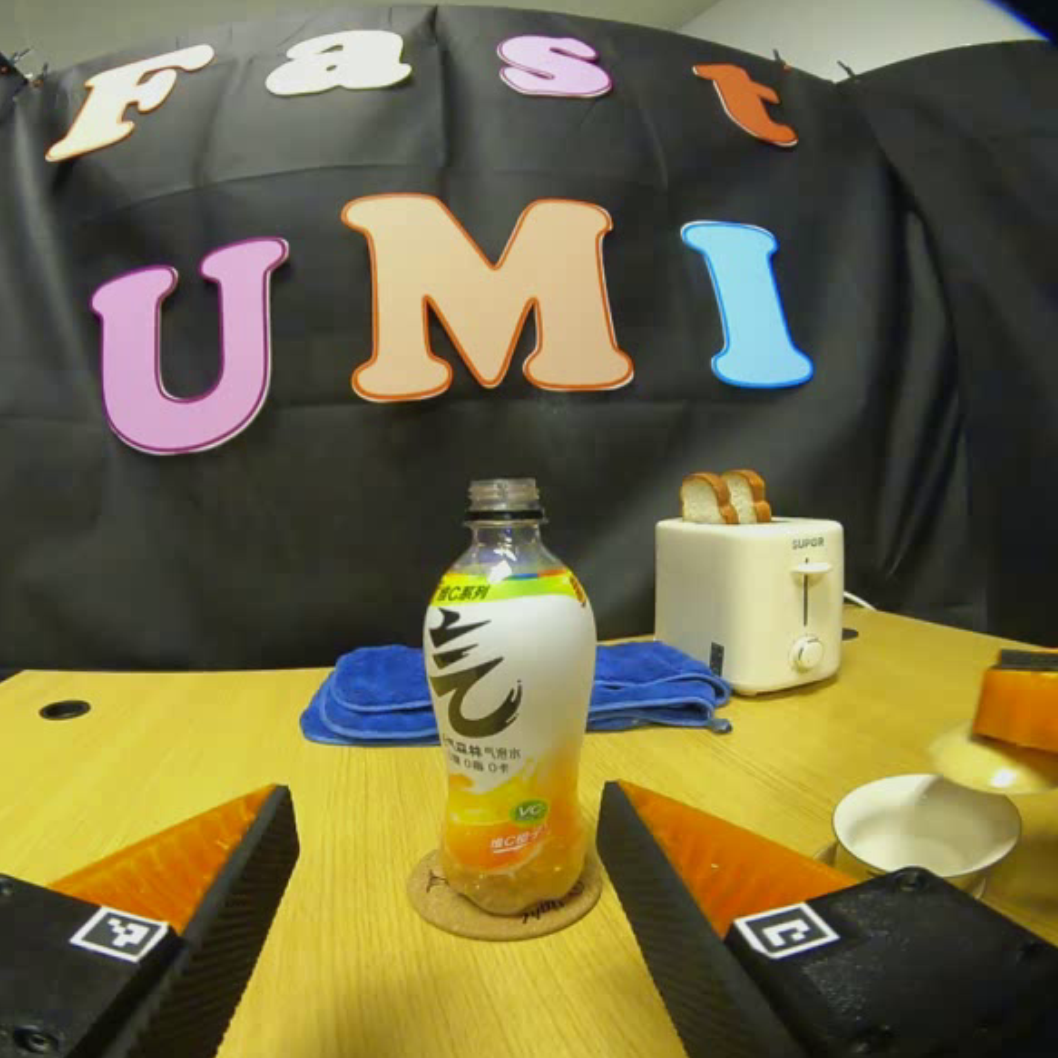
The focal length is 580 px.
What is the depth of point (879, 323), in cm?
65.8
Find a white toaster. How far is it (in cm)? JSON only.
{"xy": [744, 577], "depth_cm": 41.3}
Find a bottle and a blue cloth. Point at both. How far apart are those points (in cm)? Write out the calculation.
Bottle: at (510, 617), depth ≈ 17.6 cm
Blue cloth: at (656, 686), depth ≈ 41.2 cm
Offset in the image plane ≈ 17.4 cm
Depth offset = 41.2 − 17.6 = 23.6 cm
Total distance = √(offset in the image plane² + depth offset²) = √(17.4² + 23.6²) = 29.3 cm
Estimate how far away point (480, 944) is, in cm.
17.8
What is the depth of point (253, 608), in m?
0.628
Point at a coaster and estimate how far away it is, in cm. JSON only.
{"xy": [445, 908], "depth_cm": 20.0}
